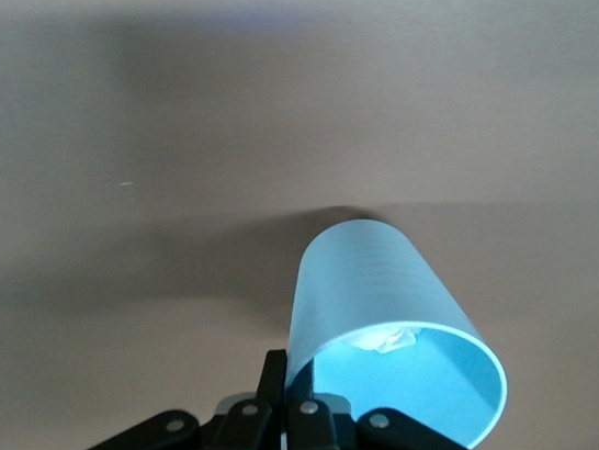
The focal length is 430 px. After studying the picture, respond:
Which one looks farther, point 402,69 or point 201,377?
point 201,377

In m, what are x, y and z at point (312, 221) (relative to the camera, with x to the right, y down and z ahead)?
(0.007, -0.002, 0.220)

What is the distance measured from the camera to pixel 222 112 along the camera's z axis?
0.20m

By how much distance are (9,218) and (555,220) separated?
0.28m

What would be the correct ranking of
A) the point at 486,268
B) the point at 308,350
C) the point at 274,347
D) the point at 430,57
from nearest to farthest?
the point at 308,350 → the point at 430,57 → the point at 486,268 → the point at 274,347

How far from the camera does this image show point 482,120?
195 millimetres

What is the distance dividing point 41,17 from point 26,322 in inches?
6.64

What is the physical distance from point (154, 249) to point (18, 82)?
0.10m

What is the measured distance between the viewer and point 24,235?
0.23 metres

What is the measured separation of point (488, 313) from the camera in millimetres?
248

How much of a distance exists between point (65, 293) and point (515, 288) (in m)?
0.26

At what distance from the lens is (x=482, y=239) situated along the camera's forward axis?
22.5cm

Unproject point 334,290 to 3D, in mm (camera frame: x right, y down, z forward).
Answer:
(13, 24, 159)

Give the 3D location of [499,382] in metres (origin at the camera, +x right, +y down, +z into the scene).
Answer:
(0.069, 0.054, 0.144)

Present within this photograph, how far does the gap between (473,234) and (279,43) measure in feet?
0.45

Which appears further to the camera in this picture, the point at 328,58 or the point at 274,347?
the point at 274,347

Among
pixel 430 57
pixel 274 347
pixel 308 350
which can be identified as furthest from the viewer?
pixel 274 347

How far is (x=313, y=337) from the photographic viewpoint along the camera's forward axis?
0.14 meters

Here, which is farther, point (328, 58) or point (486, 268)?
point (486, 268)

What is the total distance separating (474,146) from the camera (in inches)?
7.91

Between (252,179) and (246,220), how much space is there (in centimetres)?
2.3

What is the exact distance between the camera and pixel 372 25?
177mm

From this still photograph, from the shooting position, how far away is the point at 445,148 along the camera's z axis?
202mm
